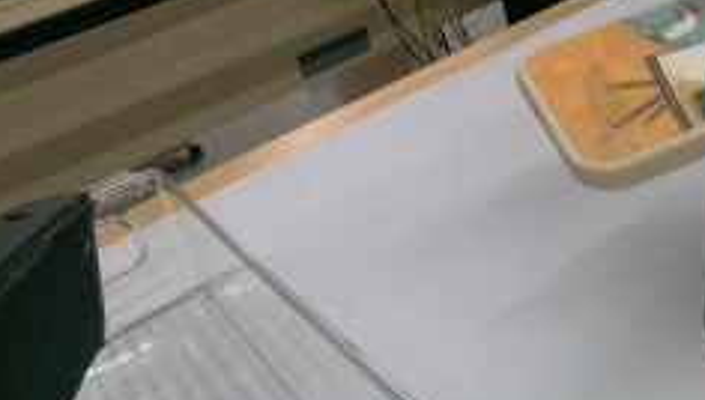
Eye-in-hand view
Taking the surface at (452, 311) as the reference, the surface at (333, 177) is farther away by 5.9 inches.
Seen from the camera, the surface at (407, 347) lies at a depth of 10.8 inches.
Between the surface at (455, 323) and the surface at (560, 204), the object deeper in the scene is the surface at (560, 204).
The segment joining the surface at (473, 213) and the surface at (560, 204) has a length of 1.8 inches.
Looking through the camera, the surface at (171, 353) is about 12.2 inches away.
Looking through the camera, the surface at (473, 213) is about 13.9 inches away.
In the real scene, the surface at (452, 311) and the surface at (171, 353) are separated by 5.3 inches, point to point.
